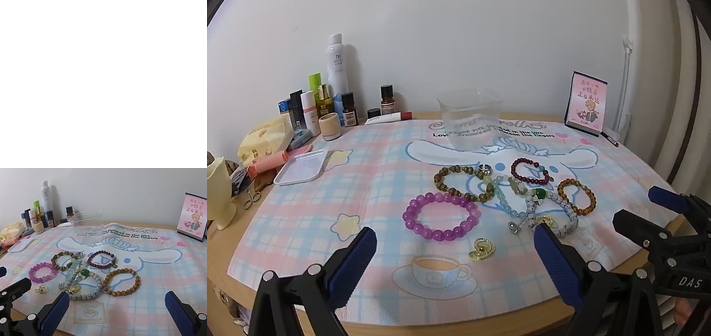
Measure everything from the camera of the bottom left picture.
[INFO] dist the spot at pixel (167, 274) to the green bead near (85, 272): 16 cm
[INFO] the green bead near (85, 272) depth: 21 cm
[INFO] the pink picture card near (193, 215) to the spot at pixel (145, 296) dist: 34 cm
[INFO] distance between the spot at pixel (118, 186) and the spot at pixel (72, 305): 48 cm
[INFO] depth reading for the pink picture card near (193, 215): 30 cm
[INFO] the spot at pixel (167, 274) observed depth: 20 cm
